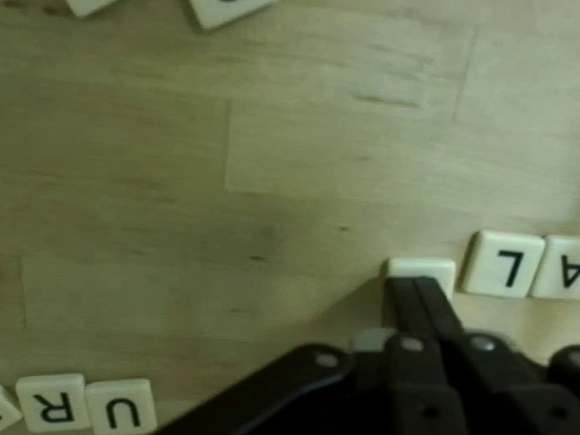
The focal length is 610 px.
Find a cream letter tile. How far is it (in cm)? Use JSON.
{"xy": [423, 266], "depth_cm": 17.0}
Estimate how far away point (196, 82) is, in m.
0.143
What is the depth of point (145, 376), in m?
0.181
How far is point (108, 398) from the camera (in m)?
0.178
